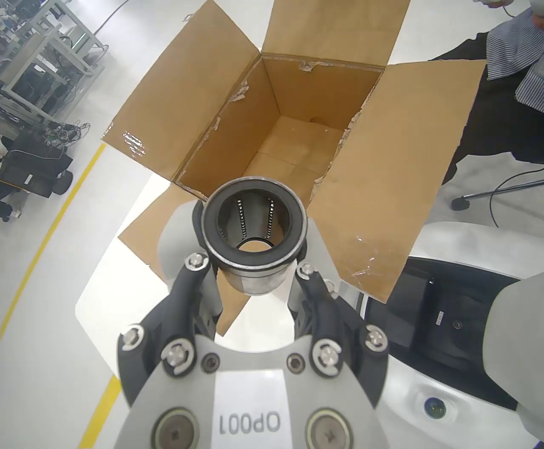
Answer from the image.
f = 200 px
> What distance is the metal bearing sleeve near (254, 237) from the camera at? Tell me briefly.
Around 15.6 cm.
> The spot at (364, 328) — depth? Tell me briefly.
I'd say 7.4 cm.
> The spot at (77, 285) — depth? Tell me briefly.
Estimated at 145.6 cm.
> How far does the camera sit from the spot at (446, 339)? Tell me briefly.
54.8 cm from the camera.
